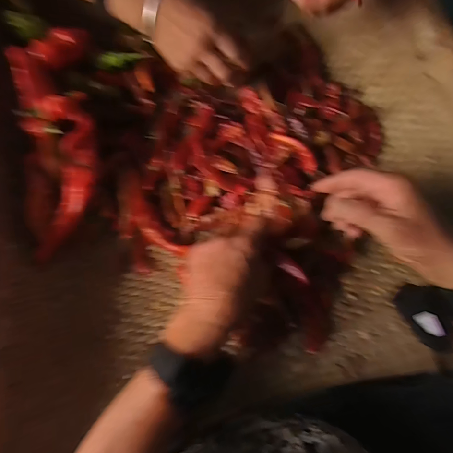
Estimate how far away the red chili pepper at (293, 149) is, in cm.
37.7
